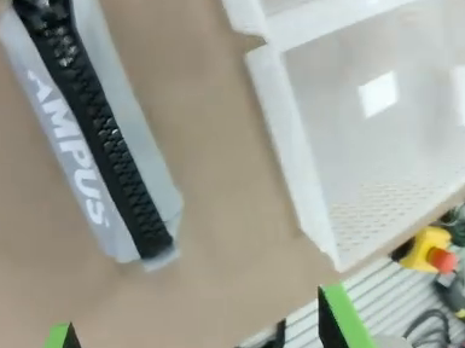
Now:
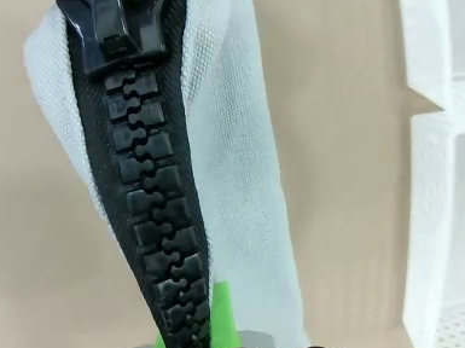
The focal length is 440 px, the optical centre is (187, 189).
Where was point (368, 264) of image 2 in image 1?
[250, 189]
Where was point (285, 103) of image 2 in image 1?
[134, 73]
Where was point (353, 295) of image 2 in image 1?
[247, 220]
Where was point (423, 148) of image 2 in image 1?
[260, 75]
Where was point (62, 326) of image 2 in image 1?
[7, 334]
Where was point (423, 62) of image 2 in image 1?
[237, 5]
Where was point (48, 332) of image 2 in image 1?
out of view
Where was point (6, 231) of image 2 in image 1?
out of view
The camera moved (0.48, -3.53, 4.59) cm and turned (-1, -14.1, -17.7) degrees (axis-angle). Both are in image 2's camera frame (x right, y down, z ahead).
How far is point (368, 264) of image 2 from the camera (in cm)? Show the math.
Match in image 1: (250, 189)
Lens distortion: too large to triangulate
Depth ≈ 33.8 cm
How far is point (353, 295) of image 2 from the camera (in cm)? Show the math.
Match in image 1: (247, 220)
Lens distortion: too large to triangulate
Depth ≈ 35.0 cm
